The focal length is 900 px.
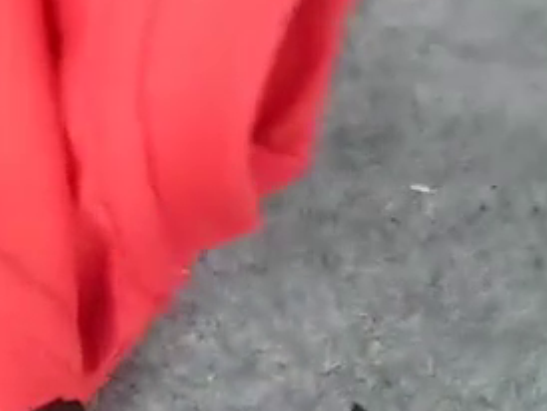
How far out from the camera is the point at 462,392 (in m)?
0.190

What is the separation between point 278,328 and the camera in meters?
0.179

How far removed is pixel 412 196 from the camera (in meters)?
0.178

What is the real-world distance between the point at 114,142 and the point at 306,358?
68mm

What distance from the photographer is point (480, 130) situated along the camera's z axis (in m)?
0.178

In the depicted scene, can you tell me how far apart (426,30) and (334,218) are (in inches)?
1.47

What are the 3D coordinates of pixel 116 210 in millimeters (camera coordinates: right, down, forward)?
(-24, 1, 140)

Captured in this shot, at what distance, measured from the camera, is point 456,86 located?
17.6 cm

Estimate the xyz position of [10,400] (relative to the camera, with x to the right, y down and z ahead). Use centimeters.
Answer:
(-4.4, 3.3, 14.6)

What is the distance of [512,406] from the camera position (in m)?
0.194

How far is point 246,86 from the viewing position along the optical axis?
12.5cm

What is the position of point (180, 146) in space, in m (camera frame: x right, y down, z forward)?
(-0.013, -0.009, 0.132)

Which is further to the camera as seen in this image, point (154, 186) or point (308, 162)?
point (308, 162)

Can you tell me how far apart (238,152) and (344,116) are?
47mm

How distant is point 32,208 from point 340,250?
6.4cm

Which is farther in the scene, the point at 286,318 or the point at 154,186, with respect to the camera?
the point at 286,318

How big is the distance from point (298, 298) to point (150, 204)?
5.1 centimetres

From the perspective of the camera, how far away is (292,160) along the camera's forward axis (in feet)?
0.517

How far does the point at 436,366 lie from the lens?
0.188m
